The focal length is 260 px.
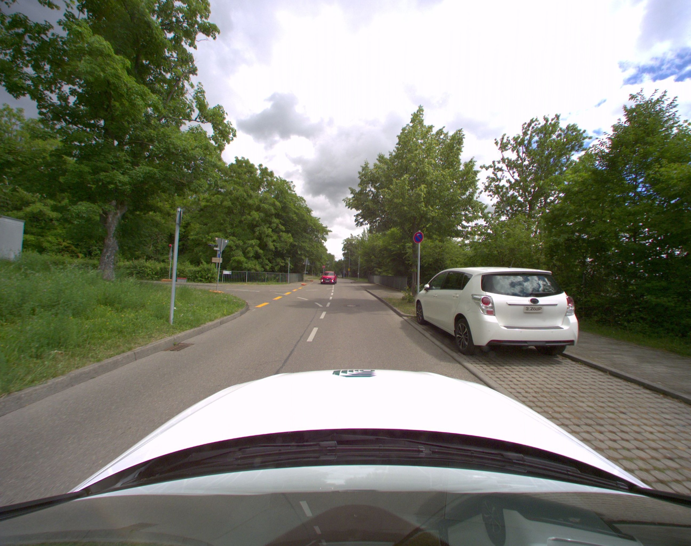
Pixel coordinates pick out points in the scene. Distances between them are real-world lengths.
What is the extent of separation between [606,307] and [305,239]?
29.5 m

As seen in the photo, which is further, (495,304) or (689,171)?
(689,171)

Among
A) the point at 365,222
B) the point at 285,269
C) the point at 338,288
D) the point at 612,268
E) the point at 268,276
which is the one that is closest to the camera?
the point at 612,268

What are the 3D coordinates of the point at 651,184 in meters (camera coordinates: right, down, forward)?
(7.55, -2.15, 6.49)

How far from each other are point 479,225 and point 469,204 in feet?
9.87

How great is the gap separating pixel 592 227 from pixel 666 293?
6.74ft

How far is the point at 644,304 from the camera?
6.11 m

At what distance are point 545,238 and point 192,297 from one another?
12.5m

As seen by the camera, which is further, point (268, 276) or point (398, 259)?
point (268, 276)

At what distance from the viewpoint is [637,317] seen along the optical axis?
254 inches

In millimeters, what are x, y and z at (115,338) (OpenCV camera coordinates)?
(-4277, 1199, 4697)

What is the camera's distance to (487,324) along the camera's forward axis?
167 inches

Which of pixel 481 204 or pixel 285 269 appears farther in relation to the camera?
pixel 285 269

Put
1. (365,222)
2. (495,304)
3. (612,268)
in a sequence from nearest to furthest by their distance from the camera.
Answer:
1. (495,304)
2. (612,268)
3. (365,222)

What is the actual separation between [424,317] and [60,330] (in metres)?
7.29

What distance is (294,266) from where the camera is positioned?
34.9m

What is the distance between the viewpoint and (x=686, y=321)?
535cm

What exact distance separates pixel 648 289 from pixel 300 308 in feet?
34.2

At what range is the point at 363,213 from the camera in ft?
36.7

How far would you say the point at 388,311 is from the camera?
10.1 meters

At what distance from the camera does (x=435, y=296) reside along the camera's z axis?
6263mm

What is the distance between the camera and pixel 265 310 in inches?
400

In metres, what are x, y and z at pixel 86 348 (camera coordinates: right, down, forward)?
(-4.24, 1.23, 4.16)
